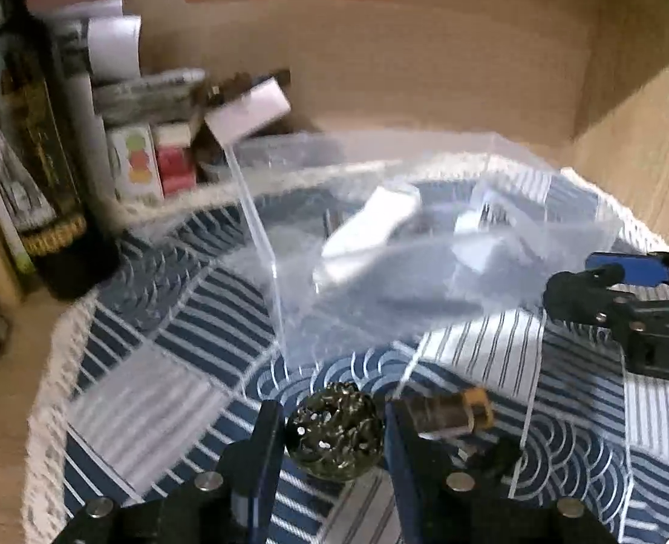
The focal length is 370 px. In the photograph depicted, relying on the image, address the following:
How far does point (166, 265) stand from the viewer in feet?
0.82

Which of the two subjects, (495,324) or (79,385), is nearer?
(79,385)

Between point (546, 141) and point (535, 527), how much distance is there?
0.55 metres

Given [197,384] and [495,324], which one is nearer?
[197,384]

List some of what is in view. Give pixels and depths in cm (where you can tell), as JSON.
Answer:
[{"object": "dark wine bottle", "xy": [34, 157]}, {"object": "dark filigree metal ball", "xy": [334, 440], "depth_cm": 11.4}]

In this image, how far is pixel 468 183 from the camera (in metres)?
0.37

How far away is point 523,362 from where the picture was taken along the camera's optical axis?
0.663 feet

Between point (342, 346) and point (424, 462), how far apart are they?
0.12 metres

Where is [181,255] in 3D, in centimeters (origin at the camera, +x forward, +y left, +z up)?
(25.8, 11.3, 1.4)

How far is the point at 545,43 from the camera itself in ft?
1.20

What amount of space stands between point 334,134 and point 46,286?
25.7cm

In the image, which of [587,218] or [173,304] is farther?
[587,218]

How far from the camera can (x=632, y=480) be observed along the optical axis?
5.20 inches

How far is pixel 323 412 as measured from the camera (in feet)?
0.39

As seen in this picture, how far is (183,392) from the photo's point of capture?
0.17 meters

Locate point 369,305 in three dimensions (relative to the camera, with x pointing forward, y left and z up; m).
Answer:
(0.179, -0.017, -0.016)

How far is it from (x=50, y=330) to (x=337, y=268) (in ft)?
0.72

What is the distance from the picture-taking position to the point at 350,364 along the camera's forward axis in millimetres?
196
